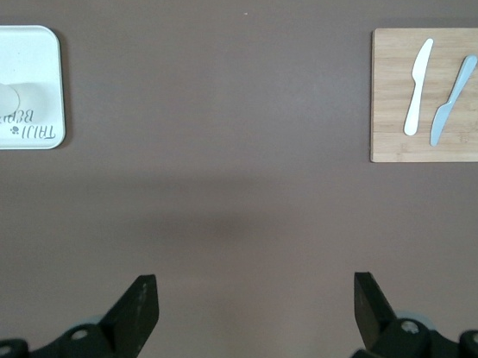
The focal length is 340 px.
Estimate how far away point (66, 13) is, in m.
0.597
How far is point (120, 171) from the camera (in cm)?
62.1
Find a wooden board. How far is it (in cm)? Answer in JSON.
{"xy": [476, 135], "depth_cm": 60.3}
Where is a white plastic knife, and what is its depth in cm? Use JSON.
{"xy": [420, 65], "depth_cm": 59.0}
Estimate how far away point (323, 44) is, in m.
0.601
